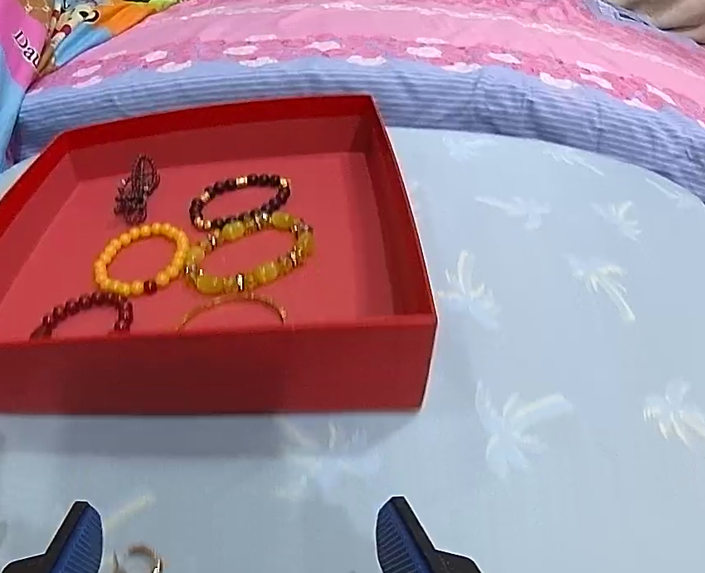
Q: What is the distance between the camera and pixel 526,93? No need to be exact.
A: 17 in
Q: Which is the closer of the two, pixel 503,378 or pixel 245,555?
A: pixel 245,555
Q: In terms of distance from the camera, does pixel 11,61 exceed pixel 118,509? Answer yes or no.
A: yes
Q: distance camera pixel 404,447
No need to be exact.
A: 8 in
Q: Report the depth value at pixel 131,488. No need to be exact.
A: 7 in
Q: What's the spatial distance between pixel 404,447 and pixel 503,378? No need to be exact.
A: 2 in
Q: How far does pixel 131,488 sit from pixel 245,555? No need to be exact.
A: 2 in
